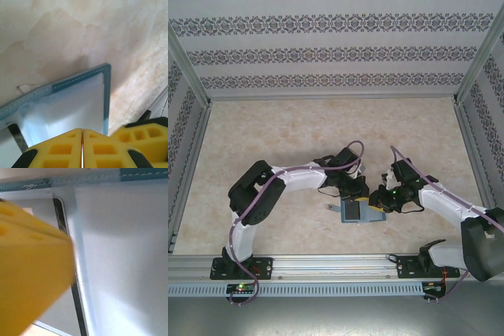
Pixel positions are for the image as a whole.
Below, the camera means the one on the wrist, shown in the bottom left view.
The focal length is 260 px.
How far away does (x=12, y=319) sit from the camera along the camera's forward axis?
69mm

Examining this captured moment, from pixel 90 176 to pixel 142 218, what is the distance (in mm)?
31

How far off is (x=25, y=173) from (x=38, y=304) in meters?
0.091

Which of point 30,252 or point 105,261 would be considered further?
point 105,261

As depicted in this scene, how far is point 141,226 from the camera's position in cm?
10.9

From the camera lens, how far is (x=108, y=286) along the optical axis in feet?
0.441

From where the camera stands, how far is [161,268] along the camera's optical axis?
0.363ft

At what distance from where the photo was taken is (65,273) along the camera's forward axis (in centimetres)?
8.2

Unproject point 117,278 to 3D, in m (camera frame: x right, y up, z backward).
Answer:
(0.017, -0.013, -0.128)

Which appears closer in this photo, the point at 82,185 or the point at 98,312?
the point at 82,185

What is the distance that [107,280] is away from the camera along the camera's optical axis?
0.133m

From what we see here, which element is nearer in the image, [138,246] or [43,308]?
[43,308]

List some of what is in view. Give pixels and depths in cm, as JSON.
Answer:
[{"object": "credit card", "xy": [63, 316], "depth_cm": 16.8}]

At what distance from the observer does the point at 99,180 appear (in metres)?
0.114

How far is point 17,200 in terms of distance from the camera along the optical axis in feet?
0.487

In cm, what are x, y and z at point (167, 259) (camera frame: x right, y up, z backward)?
(3.5, -0.3, -10.7)

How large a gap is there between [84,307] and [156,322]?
0.046 m

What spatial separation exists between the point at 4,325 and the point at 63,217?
78mm
